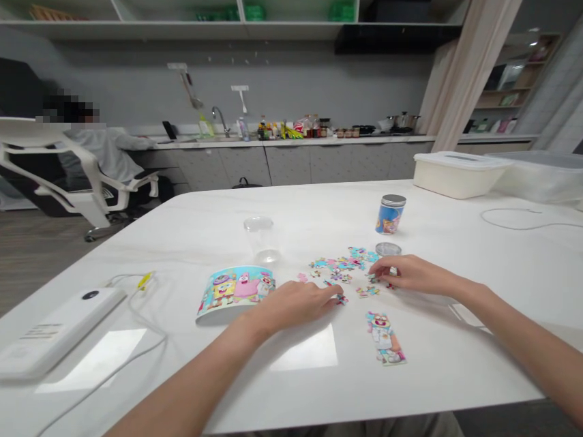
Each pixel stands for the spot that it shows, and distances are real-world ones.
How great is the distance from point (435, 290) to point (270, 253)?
12.58 inches

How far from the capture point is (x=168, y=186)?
2269mm

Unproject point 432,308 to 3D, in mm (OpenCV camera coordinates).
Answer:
(219, 186, 295)

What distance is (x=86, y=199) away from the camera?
1729mm

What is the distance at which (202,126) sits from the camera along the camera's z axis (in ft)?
7.749

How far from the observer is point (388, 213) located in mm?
475

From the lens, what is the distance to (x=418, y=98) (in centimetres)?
207.6

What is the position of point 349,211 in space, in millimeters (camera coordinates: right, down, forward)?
(168, -24, 597)

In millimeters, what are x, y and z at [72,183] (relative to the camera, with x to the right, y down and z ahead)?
(-1566, -324, 1783)

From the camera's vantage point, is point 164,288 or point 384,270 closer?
point 384,270

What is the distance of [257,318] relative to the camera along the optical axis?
255mm

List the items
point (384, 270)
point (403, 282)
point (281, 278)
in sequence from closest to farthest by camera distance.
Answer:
point (403, 282) < point (384, 270) < point (281, 278)

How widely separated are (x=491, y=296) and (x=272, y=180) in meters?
2.083

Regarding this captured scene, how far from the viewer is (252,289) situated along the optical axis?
0.338 metres

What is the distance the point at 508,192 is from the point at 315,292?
2.922 ft

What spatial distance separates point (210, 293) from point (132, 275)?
0.212m

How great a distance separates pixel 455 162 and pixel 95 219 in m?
2.353

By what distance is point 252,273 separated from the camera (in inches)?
14.69

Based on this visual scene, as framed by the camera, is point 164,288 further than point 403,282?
Yes

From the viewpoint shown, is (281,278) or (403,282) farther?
(281,278)

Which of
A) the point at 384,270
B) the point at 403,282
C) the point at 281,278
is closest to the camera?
the point at 403,282

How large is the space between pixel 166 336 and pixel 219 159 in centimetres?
209.4

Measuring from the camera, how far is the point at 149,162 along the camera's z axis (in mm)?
2134
